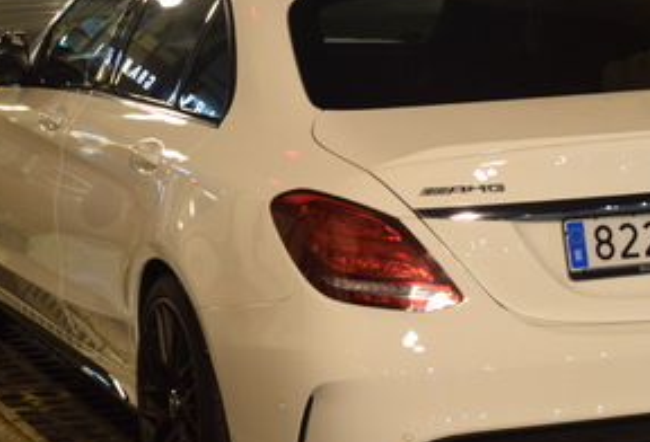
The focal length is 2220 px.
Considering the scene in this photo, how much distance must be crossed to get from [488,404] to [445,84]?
0.97 meters

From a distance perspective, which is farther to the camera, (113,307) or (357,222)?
(113,307)

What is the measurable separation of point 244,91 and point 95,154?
76 cm

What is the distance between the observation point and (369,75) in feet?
18.0

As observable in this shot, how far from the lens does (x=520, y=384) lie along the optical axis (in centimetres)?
485

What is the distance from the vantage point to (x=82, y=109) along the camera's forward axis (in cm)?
640

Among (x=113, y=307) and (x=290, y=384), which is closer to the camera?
(x=290, y=384)

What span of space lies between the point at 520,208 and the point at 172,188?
3.35 feet

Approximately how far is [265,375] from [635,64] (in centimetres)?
136

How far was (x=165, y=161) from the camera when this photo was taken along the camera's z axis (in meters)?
5.64

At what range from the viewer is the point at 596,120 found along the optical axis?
16.9ft

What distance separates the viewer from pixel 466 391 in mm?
4829

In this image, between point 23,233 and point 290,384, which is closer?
point 290,384

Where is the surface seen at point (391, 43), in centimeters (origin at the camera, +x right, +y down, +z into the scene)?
(17, -45, 566)

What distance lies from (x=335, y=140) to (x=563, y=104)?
0.58 meters

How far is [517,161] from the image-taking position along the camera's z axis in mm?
4940

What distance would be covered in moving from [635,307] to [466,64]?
0.92 meters

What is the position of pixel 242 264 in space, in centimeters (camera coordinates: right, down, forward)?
(-19, 10, 509)

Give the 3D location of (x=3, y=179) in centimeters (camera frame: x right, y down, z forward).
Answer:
(-100, -13, 698)

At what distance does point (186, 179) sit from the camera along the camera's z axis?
17.9 ft

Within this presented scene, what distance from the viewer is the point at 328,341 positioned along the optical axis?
15.9 feet
